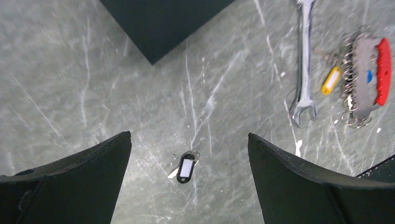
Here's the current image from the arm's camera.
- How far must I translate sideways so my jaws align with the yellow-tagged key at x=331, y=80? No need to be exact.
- Right by 22 centimeters.
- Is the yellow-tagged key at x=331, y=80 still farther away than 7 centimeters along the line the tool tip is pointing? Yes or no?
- Yes.
